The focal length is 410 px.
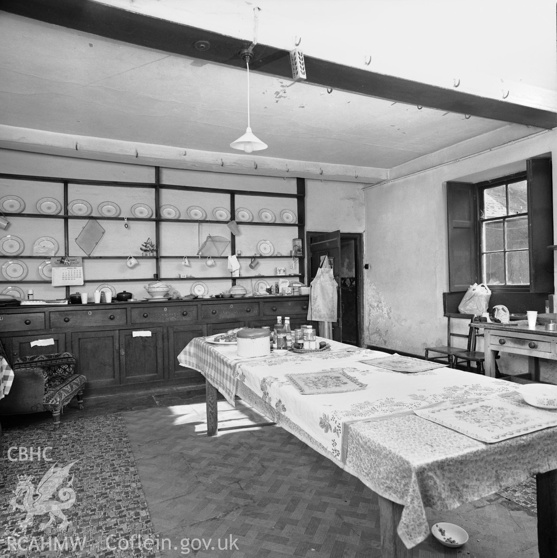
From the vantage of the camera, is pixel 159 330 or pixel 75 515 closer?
pixel 75 515

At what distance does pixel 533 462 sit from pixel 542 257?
378 cm

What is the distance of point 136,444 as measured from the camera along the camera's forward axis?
341 cm

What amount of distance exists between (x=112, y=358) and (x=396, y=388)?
412 cm

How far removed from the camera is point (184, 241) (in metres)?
6.20

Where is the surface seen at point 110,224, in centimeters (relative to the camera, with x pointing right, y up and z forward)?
(-235, 76, 577)

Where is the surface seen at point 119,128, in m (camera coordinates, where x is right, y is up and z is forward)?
(-1.87, 1.77, 4.84)

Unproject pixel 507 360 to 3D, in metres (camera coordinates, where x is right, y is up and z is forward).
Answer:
(2.75, -0.98, 4.95)

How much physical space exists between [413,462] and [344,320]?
710 centimetres

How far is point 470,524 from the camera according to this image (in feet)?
7.25

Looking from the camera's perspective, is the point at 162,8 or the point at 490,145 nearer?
the point at 162,8

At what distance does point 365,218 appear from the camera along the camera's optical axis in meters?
7.47

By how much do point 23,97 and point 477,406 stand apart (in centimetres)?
463

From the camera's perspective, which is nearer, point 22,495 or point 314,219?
point 22,495

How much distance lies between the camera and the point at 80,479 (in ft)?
9.20

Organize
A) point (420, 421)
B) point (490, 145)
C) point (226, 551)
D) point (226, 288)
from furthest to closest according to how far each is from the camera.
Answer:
point (226, 288)
point (490, 145)
point (226, 551)
point (420, 421)

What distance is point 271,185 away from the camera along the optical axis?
682 cm

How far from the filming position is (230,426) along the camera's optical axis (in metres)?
3.81

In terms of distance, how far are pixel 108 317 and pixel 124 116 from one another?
2.35 m

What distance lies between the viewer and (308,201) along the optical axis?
705cm

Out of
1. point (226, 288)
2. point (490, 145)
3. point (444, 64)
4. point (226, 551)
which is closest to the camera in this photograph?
point (226, 551)

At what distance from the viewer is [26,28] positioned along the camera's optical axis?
293 centimetres

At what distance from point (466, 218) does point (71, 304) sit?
5279mm
